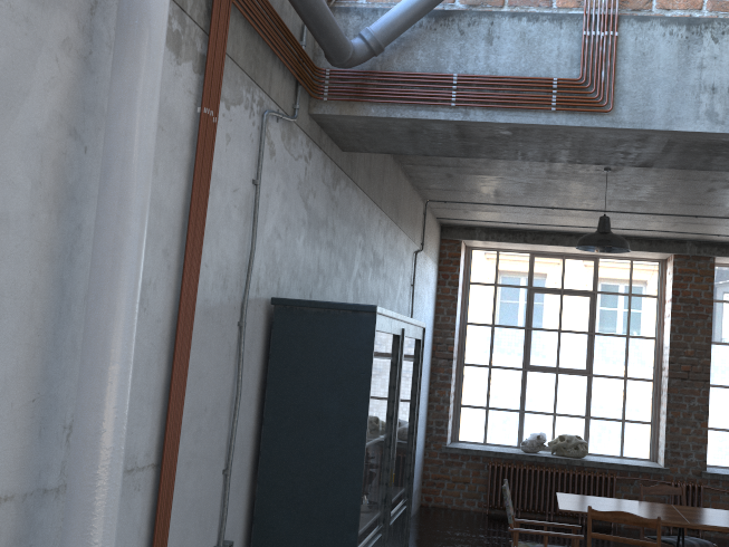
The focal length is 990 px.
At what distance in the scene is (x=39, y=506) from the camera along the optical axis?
9.85ft

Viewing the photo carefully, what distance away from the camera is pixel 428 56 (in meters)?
5.76

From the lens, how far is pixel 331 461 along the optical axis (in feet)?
16.8

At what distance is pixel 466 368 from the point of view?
14.6 meters

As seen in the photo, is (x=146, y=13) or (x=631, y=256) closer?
(x=146, y=13)

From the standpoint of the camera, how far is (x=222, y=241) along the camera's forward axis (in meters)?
4.48

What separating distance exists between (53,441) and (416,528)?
30.8 ft

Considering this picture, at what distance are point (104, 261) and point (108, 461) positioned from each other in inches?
21.9

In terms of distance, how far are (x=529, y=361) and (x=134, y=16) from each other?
12.2m

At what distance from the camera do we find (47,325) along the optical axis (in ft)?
9.69

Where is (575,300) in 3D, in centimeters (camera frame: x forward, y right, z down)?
(1445, 309, 40)

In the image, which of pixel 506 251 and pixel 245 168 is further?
pixel 506 251

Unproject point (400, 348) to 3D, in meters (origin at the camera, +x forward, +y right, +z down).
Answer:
(6.23, 0.22, 0.47)

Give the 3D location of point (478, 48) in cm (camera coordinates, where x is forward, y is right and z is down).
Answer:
(572, 67, -131)

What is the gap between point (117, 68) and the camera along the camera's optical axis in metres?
2.88

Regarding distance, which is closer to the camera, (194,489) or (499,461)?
(194,489)

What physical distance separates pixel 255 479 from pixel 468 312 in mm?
9609

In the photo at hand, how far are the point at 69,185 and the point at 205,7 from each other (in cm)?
134

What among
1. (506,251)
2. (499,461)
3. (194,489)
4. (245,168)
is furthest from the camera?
(506,251)

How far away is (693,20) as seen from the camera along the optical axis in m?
5.52

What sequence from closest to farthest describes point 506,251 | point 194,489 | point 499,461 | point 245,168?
point 194,489 < point 245,168 < point 499,461 < point 506,251

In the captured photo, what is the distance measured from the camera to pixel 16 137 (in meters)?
2.69

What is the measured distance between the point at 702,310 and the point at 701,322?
153 mm
